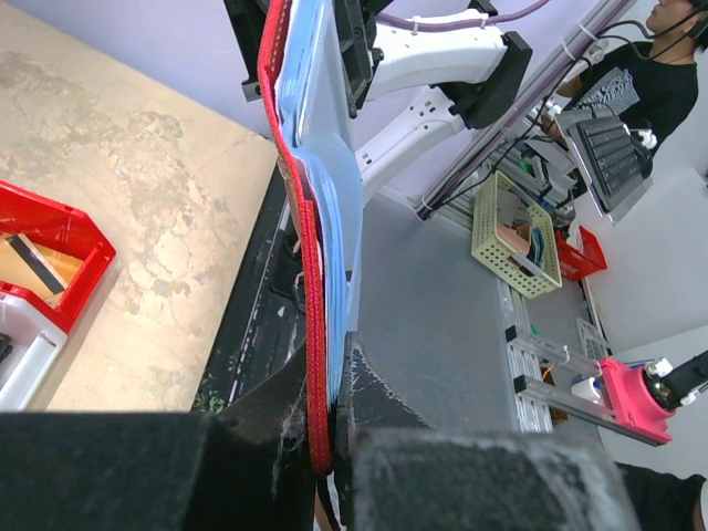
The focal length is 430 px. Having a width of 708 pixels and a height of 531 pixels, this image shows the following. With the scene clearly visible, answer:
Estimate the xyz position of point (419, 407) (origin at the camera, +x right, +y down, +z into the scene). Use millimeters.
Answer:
(93, 214, 664)

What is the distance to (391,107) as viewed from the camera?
0.827 m

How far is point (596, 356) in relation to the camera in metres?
2.746

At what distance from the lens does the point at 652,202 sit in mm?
2976

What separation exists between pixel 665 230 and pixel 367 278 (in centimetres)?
287.2

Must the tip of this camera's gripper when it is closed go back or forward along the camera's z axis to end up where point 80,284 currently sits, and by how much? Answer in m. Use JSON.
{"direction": "forward", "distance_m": 0.315}

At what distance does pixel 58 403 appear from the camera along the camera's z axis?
42.9 cm

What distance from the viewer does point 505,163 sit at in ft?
4.465

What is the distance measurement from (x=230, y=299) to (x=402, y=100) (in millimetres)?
495

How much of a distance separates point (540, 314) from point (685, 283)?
0.872 m

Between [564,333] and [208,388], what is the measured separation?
263.3 cm

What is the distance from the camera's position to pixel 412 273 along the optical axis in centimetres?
83.9

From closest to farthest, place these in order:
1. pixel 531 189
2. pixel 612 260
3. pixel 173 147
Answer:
pixel 173 147
pixel 531 189
pixel 612 260

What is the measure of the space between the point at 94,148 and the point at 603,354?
9.980ft

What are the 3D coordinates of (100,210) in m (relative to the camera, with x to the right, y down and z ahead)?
(-0.348, -0.079, 0.571)

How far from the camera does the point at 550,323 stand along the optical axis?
2.657 m

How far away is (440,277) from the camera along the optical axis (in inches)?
34.81

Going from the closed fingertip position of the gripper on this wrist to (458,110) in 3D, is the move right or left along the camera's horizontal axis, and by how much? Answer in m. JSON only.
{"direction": "right", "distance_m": 0.131}

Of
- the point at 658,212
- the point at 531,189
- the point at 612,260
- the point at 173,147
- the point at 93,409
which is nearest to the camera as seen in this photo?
the point at 93,409

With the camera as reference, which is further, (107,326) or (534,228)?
(534,228)

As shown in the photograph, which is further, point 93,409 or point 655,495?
point 655,495

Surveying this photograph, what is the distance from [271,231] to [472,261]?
0.485 m

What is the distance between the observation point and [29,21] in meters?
0.690

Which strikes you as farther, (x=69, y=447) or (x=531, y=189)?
(x=531, y=189)

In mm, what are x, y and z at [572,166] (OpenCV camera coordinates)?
(433, -209, 869)

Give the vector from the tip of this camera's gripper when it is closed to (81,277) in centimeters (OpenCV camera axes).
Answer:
(-29.6, -1.6, 31.7)

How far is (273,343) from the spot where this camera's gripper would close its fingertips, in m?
0.467
